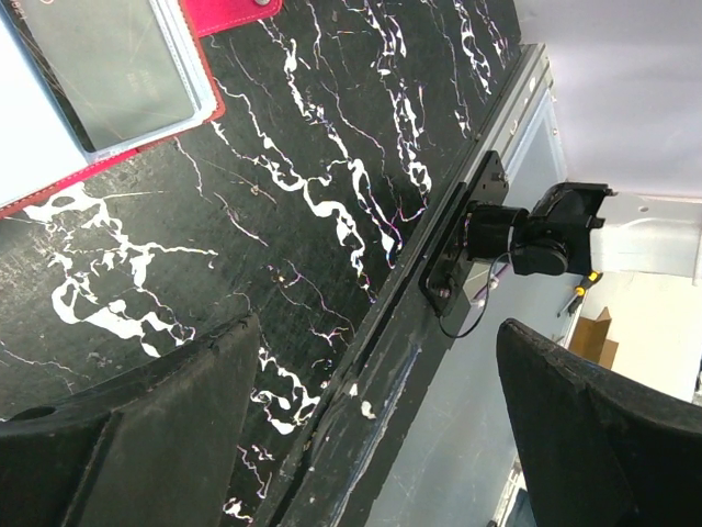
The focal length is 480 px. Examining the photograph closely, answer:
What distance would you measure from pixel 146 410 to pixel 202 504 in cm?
3.8

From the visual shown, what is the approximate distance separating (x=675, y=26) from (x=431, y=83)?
12.42 inches

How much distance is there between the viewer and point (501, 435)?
2.372ft

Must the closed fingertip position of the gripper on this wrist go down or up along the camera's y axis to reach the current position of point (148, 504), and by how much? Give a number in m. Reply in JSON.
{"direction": "down", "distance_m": 0.022}

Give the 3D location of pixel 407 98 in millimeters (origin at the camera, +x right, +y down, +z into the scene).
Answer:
(51, -147, 420)

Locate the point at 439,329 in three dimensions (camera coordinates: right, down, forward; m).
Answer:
(0.099, 0.074, 0.521)

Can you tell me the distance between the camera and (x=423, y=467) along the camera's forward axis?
1.787ft

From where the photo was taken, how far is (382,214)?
417 millimetres

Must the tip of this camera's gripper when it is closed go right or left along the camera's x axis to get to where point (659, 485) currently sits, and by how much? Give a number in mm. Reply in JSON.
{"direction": "right", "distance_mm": 33}

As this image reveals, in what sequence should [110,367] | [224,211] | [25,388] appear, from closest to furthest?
[25,388] → [110,367] → [224,211]

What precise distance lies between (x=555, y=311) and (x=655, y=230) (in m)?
0.491

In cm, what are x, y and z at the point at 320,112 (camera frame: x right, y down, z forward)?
(-2.1, -10.9, 34.5)

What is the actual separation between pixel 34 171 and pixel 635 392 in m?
0.236

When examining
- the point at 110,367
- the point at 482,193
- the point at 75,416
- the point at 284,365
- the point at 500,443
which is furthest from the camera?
the point at 500,443

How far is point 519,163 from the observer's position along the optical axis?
24.36 inches

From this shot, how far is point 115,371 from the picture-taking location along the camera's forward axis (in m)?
0.262

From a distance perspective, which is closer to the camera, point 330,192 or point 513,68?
point 330,192

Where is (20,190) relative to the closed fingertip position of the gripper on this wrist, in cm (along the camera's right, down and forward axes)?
(-14.7, -5.0, 5.9)

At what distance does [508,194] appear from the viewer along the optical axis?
2.001 feet

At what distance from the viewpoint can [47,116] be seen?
21.1 cm

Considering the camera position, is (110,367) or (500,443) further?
(500,443)

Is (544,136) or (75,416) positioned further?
(544,136)

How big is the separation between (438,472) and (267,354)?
0.346m

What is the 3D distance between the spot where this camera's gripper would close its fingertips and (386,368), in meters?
0.323

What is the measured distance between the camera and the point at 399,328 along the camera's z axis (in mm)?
465

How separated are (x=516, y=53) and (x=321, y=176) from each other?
1.206 feet

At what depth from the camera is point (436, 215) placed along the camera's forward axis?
1.585ft
